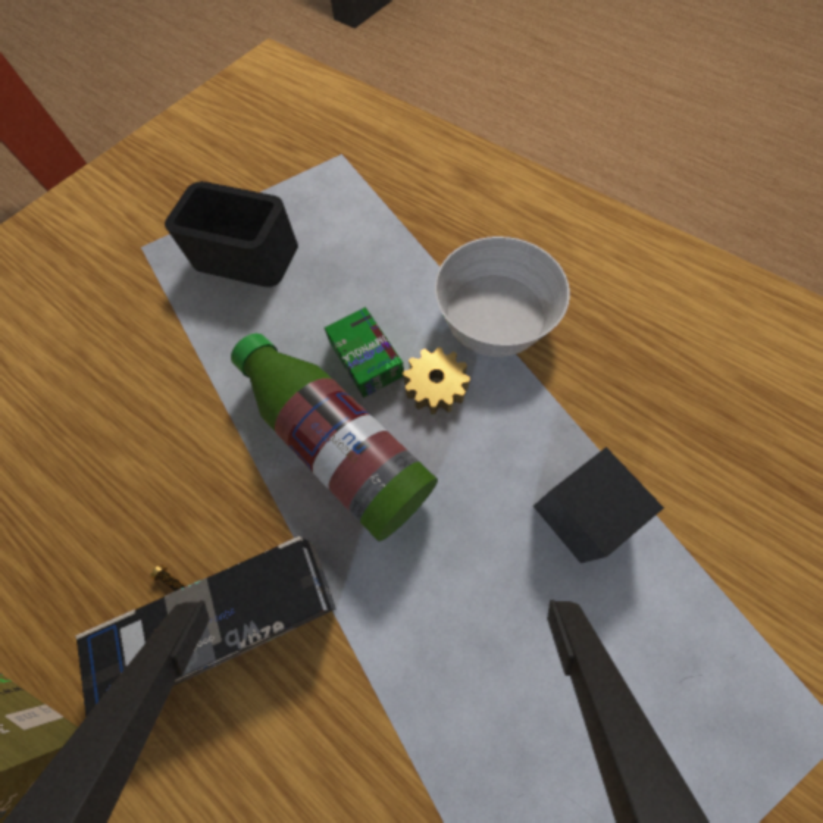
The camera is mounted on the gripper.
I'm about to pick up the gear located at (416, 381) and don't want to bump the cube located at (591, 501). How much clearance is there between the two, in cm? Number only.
8.6

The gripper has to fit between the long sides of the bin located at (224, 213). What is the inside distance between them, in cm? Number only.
4.2

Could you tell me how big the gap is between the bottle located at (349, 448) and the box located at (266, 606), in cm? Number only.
3.0

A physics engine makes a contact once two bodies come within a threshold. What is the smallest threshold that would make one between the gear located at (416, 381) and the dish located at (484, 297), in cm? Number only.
1.1

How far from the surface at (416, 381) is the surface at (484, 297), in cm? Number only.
9.9

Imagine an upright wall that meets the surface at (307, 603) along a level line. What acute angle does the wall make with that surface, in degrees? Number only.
90

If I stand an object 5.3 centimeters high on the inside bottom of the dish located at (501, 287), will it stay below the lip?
no

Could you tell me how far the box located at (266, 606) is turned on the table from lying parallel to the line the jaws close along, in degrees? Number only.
24

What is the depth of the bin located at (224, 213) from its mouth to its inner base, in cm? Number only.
3.8

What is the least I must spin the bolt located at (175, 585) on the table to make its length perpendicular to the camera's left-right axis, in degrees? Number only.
55

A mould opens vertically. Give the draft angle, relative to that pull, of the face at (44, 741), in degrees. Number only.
0

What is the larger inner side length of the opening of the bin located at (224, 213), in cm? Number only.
7.0

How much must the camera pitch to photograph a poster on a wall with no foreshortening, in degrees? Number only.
67

